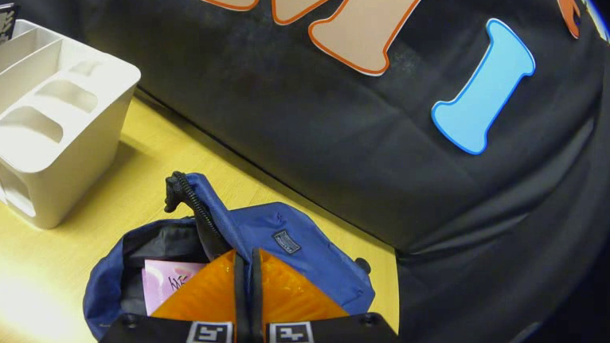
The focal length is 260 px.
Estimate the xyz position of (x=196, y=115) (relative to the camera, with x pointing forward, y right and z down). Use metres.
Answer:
(0.503, -0.235, -0.137)

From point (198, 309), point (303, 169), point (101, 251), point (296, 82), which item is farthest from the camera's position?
point (303, 169)

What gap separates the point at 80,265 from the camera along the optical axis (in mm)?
202

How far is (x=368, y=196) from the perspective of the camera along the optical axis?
1.903 ft

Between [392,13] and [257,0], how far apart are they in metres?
0.216

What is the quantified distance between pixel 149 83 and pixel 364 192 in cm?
56.6

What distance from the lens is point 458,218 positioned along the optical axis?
57.8 cm

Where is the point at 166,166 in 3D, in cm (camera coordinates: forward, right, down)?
(44.8, -27.1, -0.6)

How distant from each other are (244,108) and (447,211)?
0.558 m

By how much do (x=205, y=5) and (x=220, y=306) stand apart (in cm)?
46.6

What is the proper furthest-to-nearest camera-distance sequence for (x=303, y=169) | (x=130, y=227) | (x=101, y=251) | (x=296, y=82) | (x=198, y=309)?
(x=303, y=169), (x=296, y=82), (x=130, y=227), (x=101, y=251), (x=198, y=309)

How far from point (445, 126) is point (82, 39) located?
2.942ft

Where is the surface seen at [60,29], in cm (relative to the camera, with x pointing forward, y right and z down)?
(35.2, -68.3, -45.7)

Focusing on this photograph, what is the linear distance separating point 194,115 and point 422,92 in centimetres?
46.8

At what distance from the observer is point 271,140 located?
1.703 feet

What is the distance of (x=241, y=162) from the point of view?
602 millimetres

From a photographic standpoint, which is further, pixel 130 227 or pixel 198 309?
pixel 130 227

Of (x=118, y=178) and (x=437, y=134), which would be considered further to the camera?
(x=437, y=134)

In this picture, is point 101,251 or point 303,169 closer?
point 101,251

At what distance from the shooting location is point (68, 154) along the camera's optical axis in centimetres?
17.8

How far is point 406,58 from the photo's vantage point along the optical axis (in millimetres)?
361

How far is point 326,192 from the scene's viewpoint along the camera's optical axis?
0.595 metres

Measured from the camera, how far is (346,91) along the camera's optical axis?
422mm
